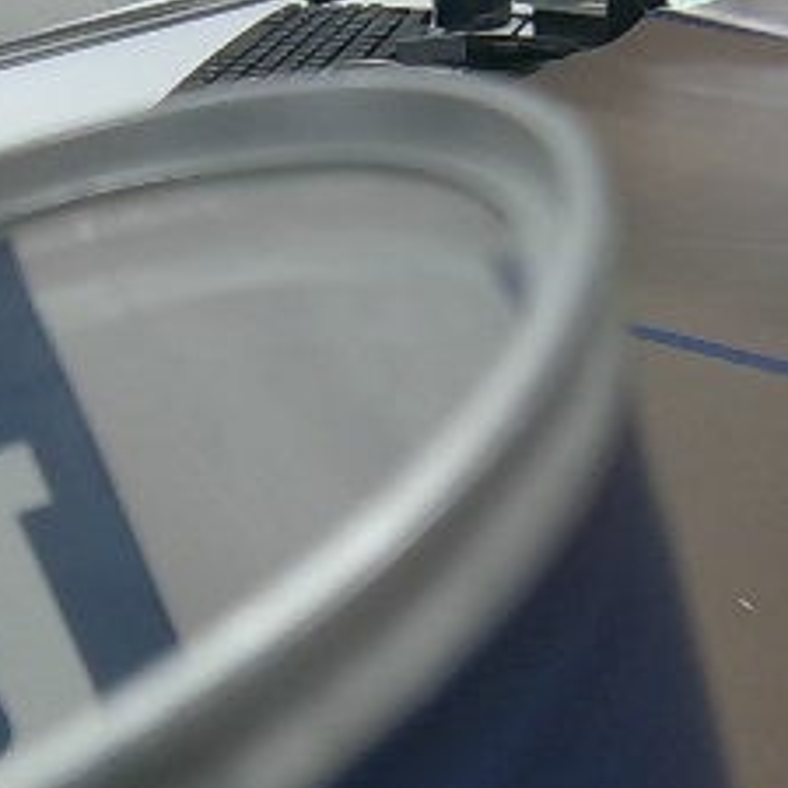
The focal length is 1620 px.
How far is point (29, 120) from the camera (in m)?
1.25
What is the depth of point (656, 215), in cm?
70.1
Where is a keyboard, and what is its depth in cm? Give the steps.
Pixel: (299, 36)
Edges: (217, 50), (425, 22)
Size in the image = √((425 - 217)² + (50 - 22)²) = 210 px
Actual size ≈ 17.4 cm
Depth = focal length · actual size / size in the image = 1620 · 17.4 / 210 = 134.2 cm
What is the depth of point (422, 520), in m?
0.10
